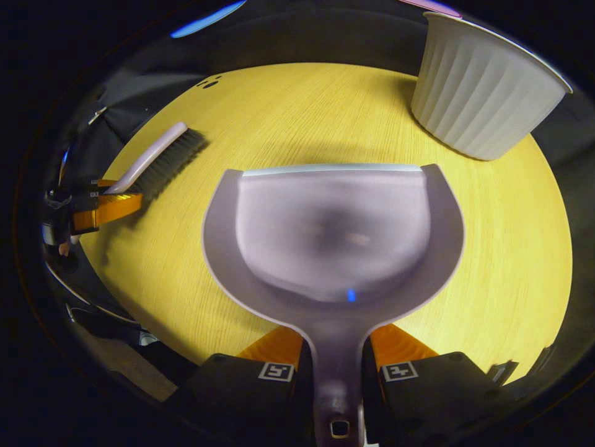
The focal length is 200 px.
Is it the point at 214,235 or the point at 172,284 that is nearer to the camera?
the point at 214,235

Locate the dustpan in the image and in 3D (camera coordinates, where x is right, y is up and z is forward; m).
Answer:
(335, 230), at (0.034, -0.007, 0.177)

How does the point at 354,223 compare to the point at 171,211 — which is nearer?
the point at 354,223

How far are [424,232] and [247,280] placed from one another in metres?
0.165

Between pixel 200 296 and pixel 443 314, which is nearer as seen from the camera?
pixel 443 314

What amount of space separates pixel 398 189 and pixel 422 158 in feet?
0.399

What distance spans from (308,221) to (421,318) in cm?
16.9

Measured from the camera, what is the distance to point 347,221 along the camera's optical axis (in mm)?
176

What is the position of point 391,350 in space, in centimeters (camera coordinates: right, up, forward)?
(4.7, -7.9, 7.8)

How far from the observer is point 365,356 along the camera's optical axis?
7.8 cm

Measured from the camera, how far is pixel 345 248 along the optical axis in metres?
0.171

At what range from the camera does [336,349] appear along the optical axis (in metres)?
0.094

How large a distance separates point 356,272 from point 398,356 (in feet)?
0.314

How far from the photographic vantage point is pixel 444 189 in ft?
0.449

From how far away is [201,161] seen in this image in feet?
0.987

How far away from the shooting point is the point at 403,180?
16.7 cm

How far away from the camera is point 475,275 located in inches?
6.21

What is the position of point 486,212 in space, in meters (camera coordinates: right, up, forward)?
(0.259, 0.021, 0.182)
